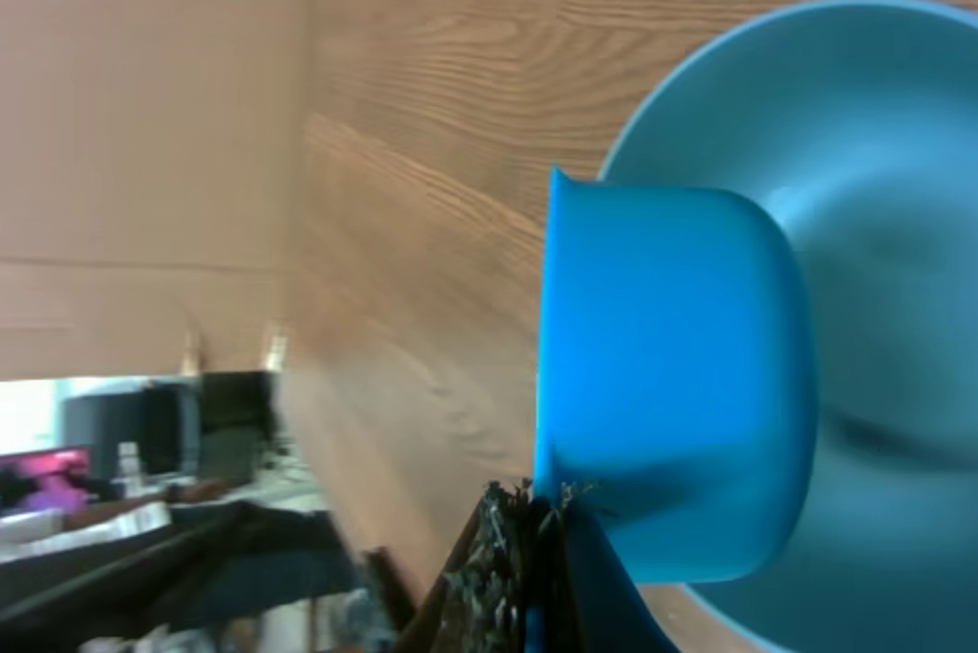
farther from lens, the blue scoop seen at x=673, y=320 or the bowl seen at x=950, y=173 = the bowl
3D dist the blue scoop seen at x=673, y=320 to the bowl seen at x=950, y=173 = 5.3 in
